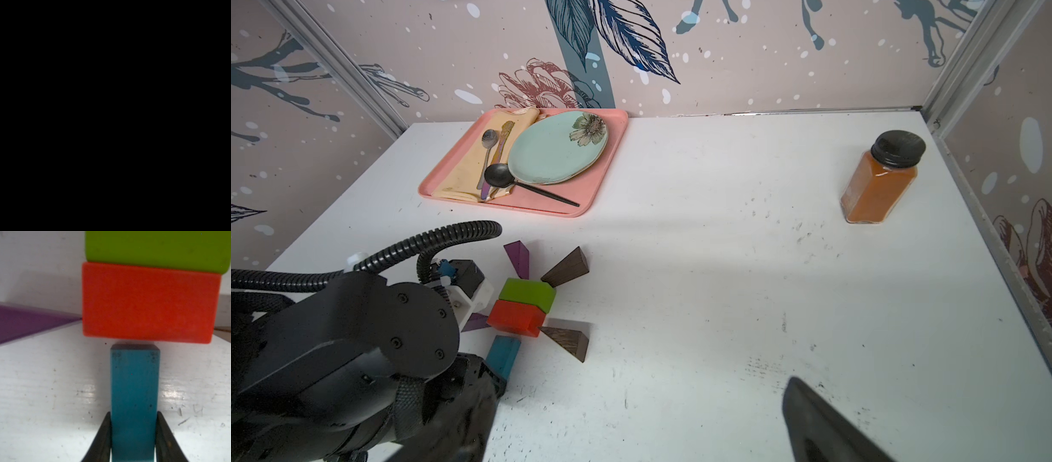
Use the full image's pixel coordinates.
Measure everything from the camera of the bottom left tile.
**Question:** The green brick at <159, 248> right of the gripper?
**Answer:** Yes

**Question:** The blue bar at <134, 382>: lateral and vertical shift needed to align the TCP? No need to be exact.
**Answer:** 0 cm right and 3 cm up

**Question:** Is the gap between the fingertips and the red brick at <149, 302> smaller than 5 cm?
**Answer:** No

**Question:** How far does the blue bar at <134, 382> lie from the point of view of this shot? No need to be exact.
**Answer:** About 8 cm

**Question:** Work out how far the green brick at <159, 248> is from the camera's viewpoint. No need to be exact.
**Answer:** About 5 cm

